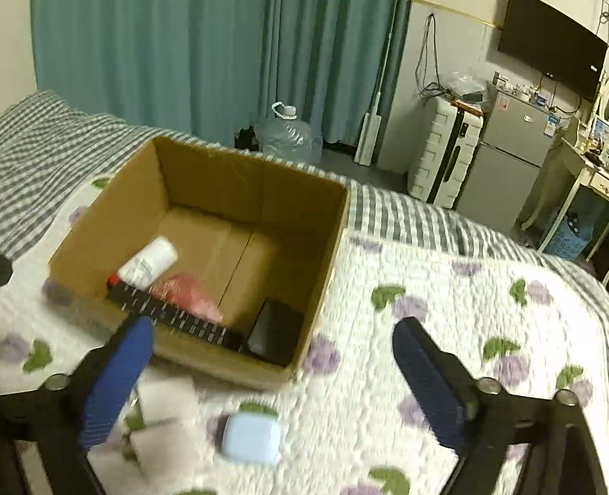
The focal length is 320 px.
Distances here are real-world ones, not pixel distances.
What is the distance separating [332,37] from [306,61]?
252 millimetres

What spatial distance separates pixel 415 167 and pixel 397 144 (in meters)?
0.375

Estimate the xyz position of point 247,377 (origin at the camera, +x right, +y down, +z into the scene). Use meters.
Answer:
(-0.042, 0.101, 0.231)

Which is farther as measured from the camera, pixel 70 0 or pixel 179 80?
pixel 179 80

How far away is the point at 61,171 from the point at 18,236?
0.171 metres

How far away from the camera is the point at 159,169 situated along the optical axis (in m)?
0.336

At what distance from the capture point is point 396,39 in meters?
1.595

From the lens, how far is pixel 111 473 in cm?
18.5

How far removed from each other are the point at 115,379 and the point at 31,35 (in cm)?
106.6

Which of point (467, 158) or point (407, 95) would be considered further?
point (407, 95)

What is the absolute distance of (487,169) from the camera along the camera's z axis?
1.468 metres

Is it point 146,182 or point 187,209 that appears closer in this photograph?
point 146,182

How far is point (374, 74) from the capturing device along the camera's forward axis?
1.803 metres

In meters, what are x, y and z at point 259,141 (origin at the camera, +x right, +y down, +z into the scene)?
(-0.224, -0.542, 1.562)

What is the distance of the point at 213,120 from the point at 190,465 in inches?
70.61

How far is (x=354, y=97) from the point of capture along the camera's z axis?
77.11 inches

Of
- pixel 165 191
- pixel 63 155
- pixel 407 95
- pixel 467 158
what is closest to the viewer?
pixel 165 191

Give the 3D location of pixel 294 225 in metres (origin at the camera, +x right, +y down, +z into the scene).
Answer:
(-0.011, -0.024, 0.361)

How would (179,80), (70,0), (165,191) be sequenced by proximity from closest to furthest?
(165,191) < (70,0) < (179,80)

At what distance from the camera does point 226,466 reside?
0.225m

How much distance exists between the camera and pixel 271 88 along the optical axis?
204.3 cm

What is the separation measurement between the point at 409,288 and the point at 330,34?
194.9cm

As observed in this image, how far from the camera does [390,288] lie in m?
0.364
